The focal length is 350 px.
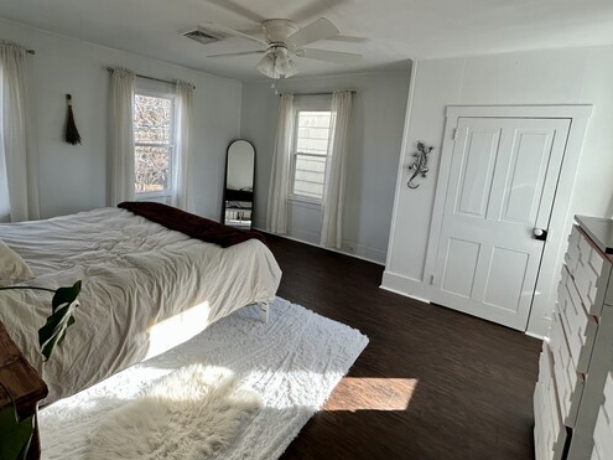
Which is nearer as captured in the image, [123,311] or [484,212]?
[123,311]

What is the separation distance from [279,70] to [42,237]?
85.3 inches

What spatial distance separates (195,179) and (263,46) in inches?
103

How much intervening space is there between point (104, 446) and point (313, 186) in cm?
442

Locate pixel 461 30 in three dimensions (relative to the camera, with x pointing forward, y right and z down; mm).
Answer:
(2842, 1158, -1513)

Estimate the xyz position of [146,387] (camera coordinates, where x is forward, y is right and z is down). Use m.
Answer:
(2.06, -0.98, 0.96)

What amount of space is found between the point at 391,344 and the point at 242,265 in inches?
55.3

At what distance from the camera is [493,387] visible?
2602mm

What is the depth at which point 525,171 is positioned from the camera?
3.36 m

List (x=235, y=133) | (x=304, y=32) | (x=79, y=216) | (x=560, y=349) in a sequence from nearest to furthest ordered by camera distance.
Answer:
(x=560, y=349), (x=304, y=32), (x=79, y=216), (x=235, y=133)

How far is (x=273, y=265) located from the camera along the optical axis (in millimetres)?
2936

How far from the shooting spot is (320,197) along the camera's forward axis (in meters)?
5.51

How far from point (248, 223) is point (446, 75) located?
3659 mm

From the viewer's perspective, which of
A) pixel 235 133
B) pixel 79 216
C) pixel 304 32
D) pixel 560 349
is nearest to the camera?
pixel 560 349

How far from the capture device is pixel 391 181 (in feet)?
15.9

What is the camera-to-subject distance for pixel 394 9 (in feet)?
8.19

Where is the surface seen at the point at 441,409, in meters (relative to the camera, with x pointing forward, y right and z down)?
(2.30, 0.83, 1.12)

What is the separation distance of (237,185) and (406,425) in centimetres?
470

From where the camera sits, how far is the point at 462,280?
3.74 metres

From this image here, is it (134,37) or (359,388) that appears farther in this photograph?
(134,37)

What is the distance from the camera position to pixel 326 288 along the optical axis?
401cm

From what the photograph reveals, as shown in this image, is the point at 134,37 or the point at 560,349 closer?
the point at 560,349

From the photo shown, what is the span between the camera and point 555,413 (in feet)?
5.26
